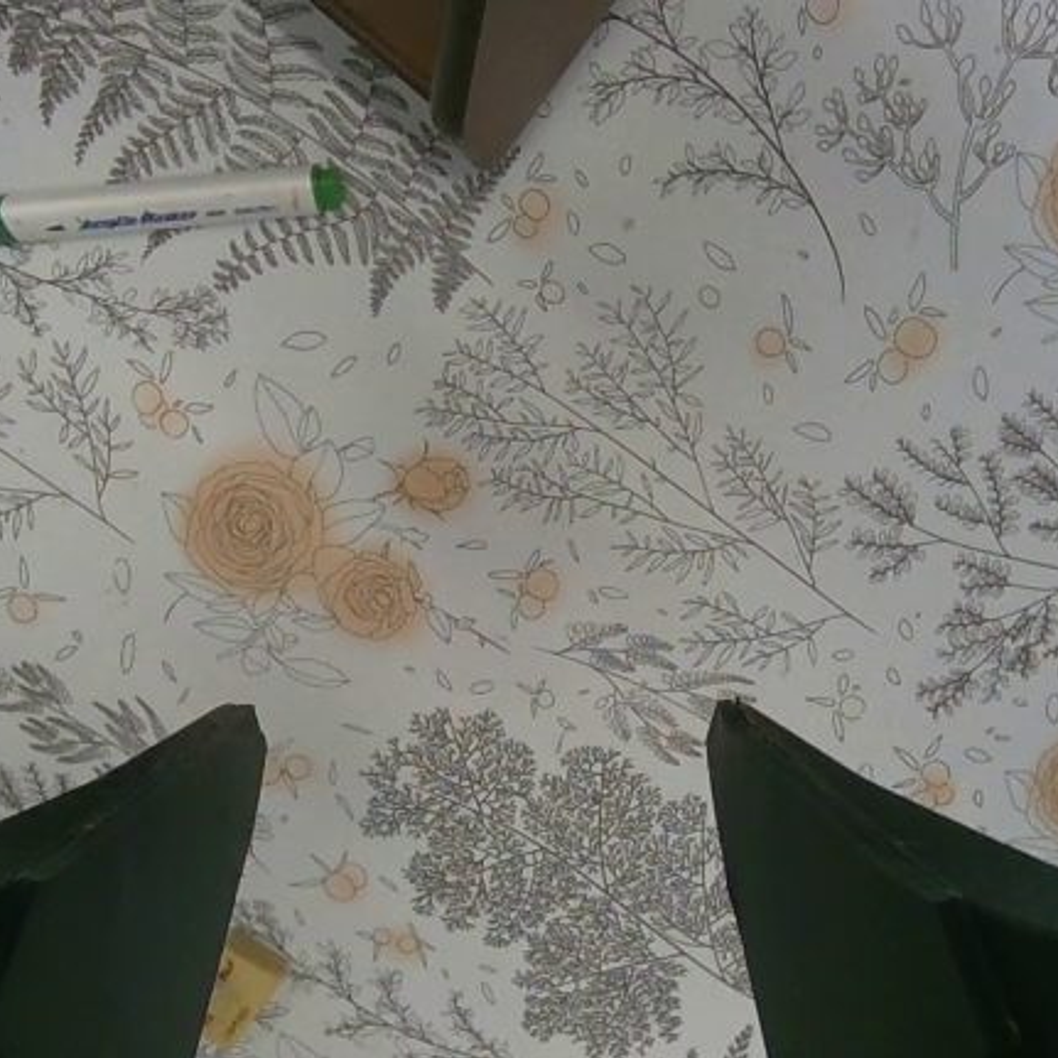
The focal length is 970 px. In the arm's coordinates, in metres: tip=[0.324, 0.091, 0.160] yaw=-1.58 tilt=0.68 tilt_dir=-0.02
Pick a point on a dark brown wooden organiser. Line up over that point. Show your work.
Dark brown wooden organiser: at (418, 35)
Spot straight below the gripper: (485, 569)
Error right in the image ≈ -0.016 m
Error up in the image ≈ 0.137 m
Image right, in the arm's axes = (cos(yaw), sin(yaw)) = (cos(-1.58), sin(-1.58)) = (-0.009, -1.000)
Image up, in the arm's axes = (-sin(yaw), cos(yaw)) = (1.000, -0.009)
Move = error right × image right + error up × image up = -0.016 × (-0.009, -1.000) + 0.137 × (1.000, -0.009) = (0.137, 0.015) m
New position = tip + move = (0.324, 0.091) + (0.137, 0.015) = (0.461, 0.106) m
Distance to move = √(0.137² + 0.015²) = 0.138 m
Already lined up (within 0.02 m)? 0.138 ≥ 0.02, so no
